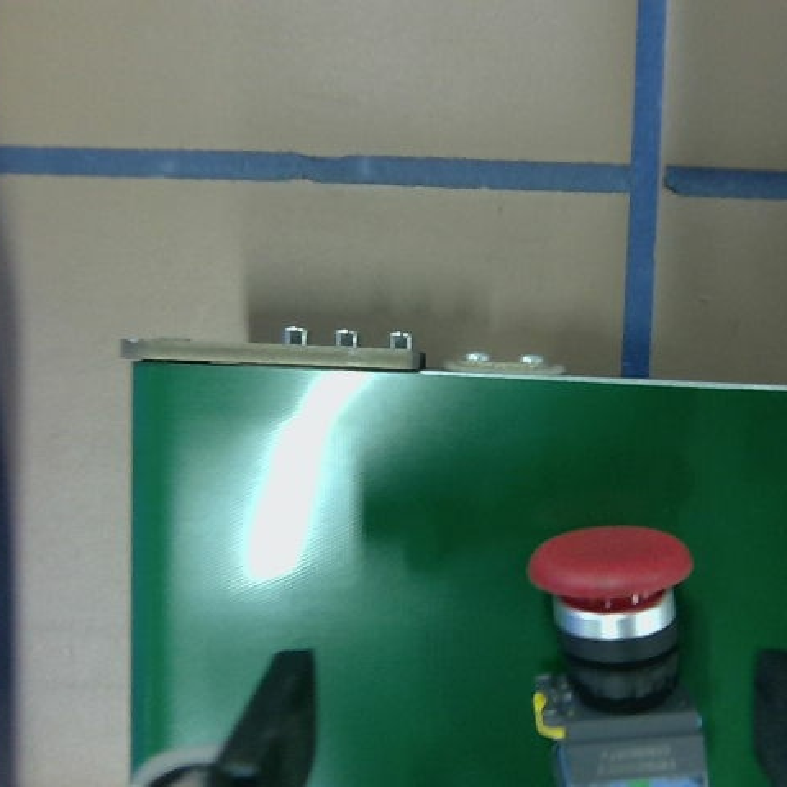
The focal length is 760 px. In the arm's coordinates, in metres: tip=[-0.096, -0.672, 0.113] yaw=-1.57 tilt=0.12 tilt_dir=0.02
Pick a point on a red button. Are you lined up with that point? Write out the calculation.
Red button: pixel (615, 561)
Going straight down, the gripper lands at: (530, 608)
Offset right in the picture ~ 0.022 m
Offset up in the picture ~ 0.015 m
Picture right, in the arm's axes = (cos(yaw), sin(yaw)) = (cos(-1.57), sin(-1.57)) = (0.001, -1.000)
Picture up, in the arm's axes = (-sin(yaw), cos(yaw)) = (1.000, 0.001)
Move = offset right * picture right + offset up * picture up = 0.022 * (0.001, -1.000) + 0.015 * (1.000, 0.001) = (0.015, -0.022) m
Goal = tip + move = (-0.096, -0.672) + (0.015, -0.022) = (-0.081, -0.694) m
Distance to move = sqrt(0.015**2 + (-0.022)**2) = 0.027 m
Lined up (within 0.02 m)? 0.027 >= 0.02, so no
